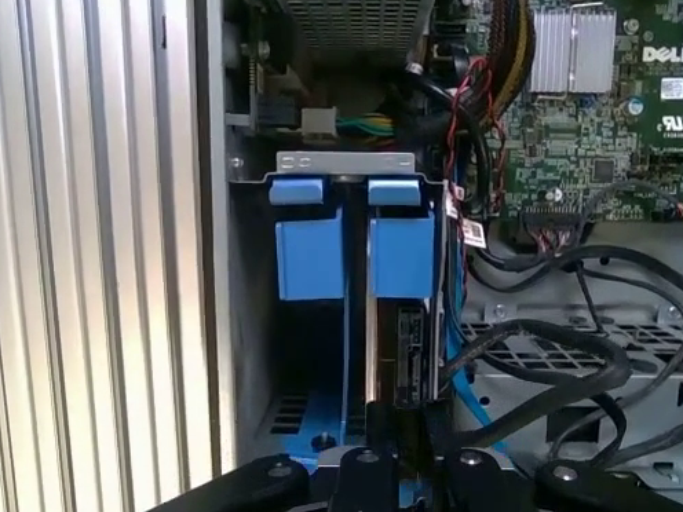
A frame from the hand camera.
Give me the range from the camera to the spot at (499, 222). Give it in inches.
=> Approximately 12 inches.
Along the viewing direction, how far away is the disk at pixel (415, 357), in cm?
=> I'd estimate 19 centimeters.
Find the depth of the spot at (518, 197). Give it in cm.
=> About 31 centimeters.
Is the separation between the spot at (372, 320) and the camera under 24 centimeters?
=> Yes.
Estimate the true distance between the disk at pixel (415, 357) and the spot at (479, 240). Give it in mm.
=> My estimate is 99 millimeters.
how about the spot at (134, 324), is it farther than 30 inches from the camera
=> No.
